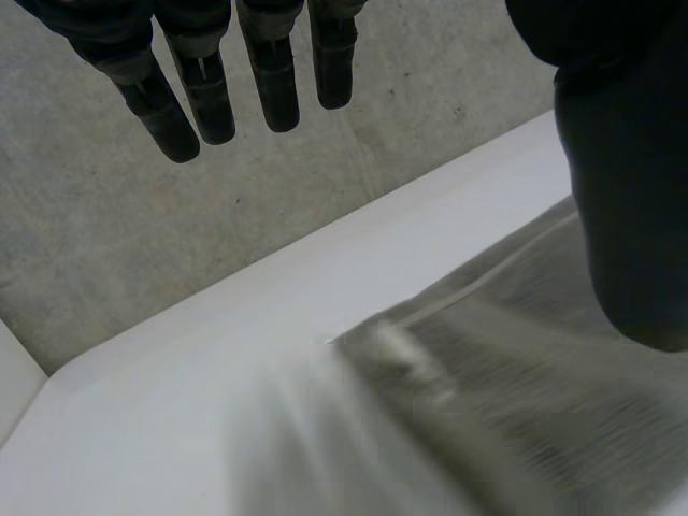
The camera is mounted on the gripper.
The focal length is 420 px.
### Which sits closer to the camera, the surface at (69, 85) or the surface at (469, 86), in this frame?
Looks like the surface at (69, 85).

### Which sits closer to the camera, the surface at (32, 413) or the surface at (419, 38), in this frame?
Looks like the surface at (32, 413).

### Which sits closer to the camera, the surface at (169, 314) or the surface at (512, 102), in this frame?
Looks like the surface at (169, 314).

### Need depth of the surface at (9, 233) from the camera. (Unit: millimetres) Roughly is fine.
The surface at (9, 233) sits about 557 mm away.

### Based on this photo, what's the distance between the surface at (169, 314) and the surface at (419, 38) (millimetres)? Roughly is fine.
About 595 mm, straight-line.

